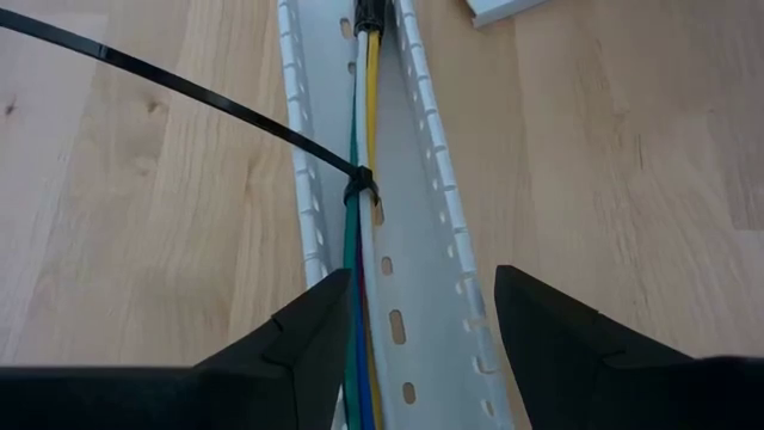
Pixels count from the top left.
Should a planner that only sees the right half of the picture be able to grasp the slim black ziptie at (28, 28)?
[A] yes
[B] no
B
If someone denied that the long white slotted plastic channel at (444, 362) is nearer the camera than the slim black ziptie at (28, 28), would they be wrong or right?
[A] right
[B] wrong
A
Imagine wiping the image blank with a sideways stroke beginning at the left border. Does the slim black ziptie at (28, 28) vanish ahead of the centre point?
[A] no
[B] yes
B
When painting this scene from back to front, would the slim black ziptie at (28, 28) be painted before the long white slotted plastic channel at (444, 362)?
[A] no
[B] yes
A
